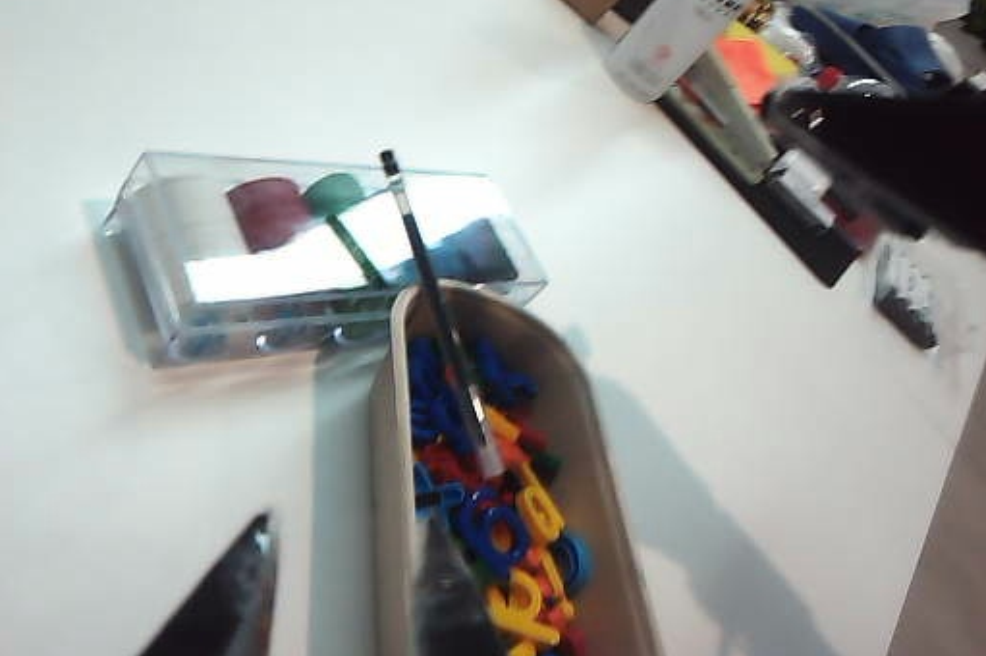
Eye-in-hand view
Is the pen container at 614,624 on the gripper's right or left side?
1. left
2. right
=> 2
How far is the pen container at 614,624 from me, looking through this camera?
1. 161 mm
2. 36 mm
3. 342 mm
4. 76 mm
=> 3
Vertically, in the gripper's view, how far is the pen container at 614,624 from the jaws' center line?
1. up: 230 mm
2. down: 230 mm
=> 2
